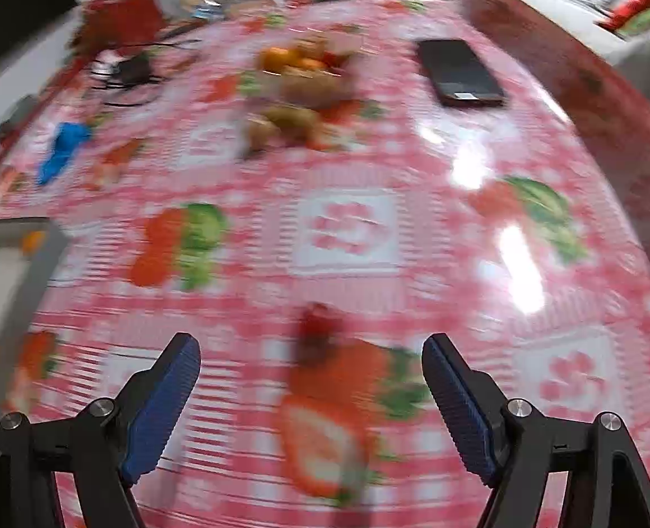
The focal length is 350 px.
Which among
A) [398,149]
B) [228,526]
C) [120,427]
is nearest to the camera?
[120,427]

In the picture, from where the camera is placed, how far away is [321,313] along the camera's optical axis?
0.640 ft

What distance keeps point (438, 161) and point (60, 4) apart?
3.009m

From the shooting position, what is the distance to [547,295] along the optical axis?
17.8cm

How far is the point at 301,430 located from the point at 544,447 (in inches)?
4.95

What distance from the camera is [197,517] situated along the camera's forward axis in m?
0.136

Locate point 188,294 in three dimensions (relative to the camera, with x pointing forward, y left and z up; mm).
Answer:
(215, 89, -21)

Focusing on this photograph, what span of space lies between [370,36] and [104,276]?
1.443 feet

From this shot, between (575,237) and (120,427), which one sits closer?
(120,427)

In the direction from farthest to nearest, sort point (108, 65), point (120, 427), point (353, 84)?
1. point (108, 65)
2. point (353, 84)
3. point (120, 427)

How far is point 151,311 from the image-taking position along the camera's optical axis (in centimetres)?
21.1

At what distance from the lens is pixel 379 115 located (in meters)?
0.291

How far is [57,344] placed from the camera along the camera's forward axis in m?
0.204

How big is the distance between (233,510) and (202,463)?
31mm

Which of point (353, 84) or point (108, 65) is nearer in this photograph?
point (353, 84)

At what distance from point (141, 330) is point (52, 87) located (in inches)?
93.15

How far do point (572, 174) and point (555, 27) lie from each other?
205 mm

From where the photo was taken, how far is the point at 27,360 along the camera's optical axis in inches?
7.81

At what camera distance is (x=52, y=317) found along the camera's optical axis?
8.63 inches

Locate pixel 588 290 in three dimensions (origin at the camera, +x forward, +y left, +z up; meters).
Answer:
(0.173, -0.167, -0.019)

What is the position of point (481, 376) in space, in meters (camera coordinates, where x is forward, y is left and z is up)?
(0.086, -0.044, -0.032)

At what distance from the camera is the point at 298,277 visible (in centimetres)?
21.0

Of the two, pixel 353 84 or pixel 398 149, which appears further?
pixel 353 84
